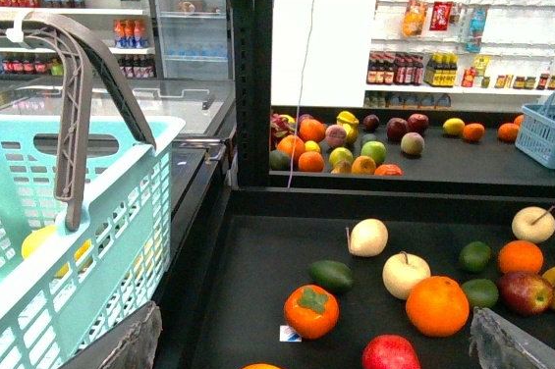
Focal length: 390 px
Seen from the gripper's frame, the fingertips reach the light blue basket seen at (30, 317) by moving 159 mm left, 90 mm down and 100 mm forward.
